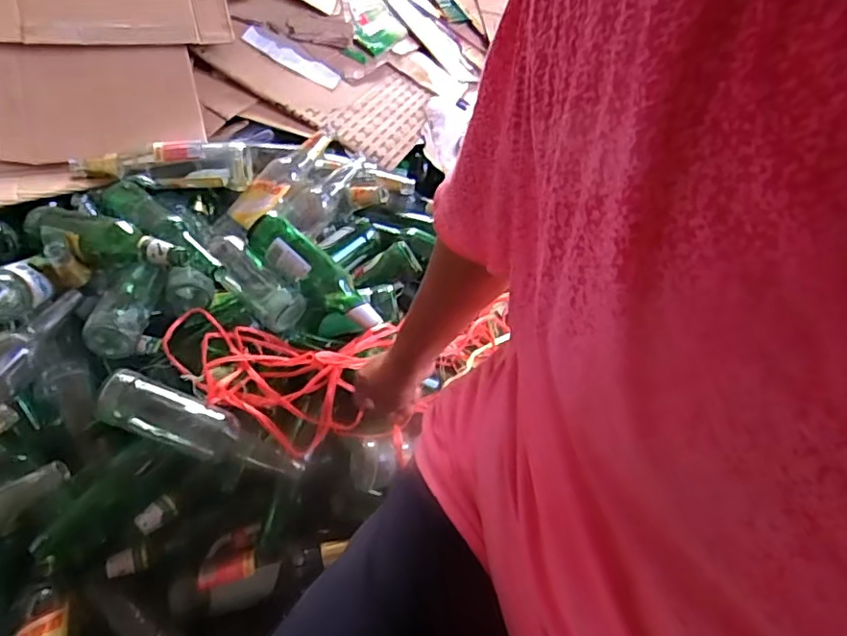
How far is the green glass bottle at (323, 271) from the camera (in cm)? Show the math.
Opposite edges: (252, 223), (379, 325)
Physical span ≈ 24.8 cm
Span in pixels = √((379 − 252)² + (325 − 223)²) = 163 px
Focal length ≈ 570 px
Depth = focal length × physical span / span in pixels = 570 × 24.8 / 163 = 86.7 cm
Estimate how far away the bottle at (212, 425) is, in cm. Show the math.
Opposite edges: (100, 391), (302, 470)
Physical span ≈ 27.8 cm
Span in pixels = √((302 − 100)² + (470 − 391)²) = 217 px
Depth = focal length × physical span / span in pixels = 570 × 27.8 / 217 = 73.0 cm
